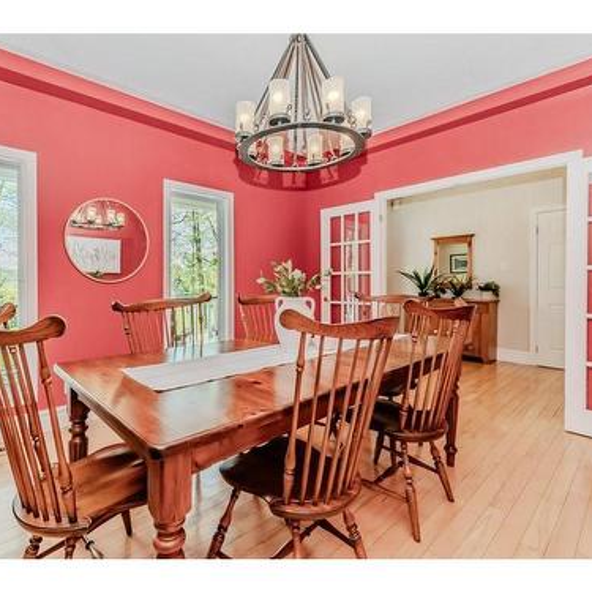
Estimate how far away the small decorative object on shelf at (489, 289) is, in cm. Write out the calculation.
Opposite edges: (477, 284), (499, 294)
True span ≈ 33.2 cm
Apparent span = sqrt((499 - 477)^2 + (294 - 284)^2) = 24 px
Focal length ≈ 370 px
Distance = focal length * true span / apparent span = 370 * 33.2 / 24 = 511.8 cm
